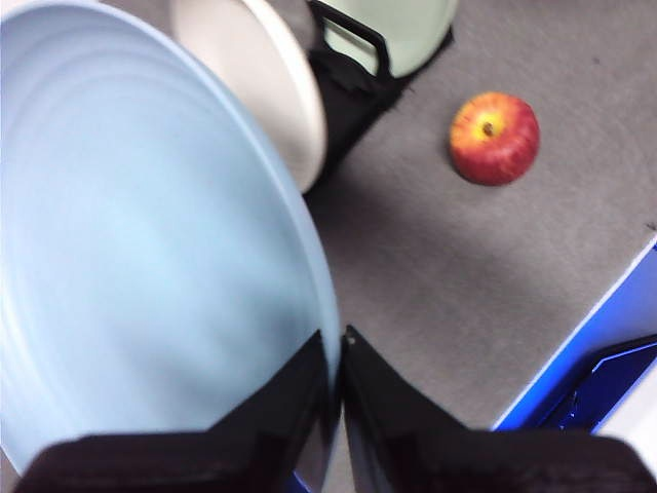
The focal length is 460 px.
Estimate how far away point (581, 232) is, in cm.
37.8
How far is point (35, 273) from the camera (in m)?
0.20
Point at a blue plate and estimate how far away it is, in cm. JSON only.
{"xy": [165, 279], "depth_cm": 18.2}
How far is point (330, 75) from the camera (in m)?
0.46
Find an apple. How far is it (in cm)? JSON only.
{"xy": [494, 133], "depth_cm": 38.2}
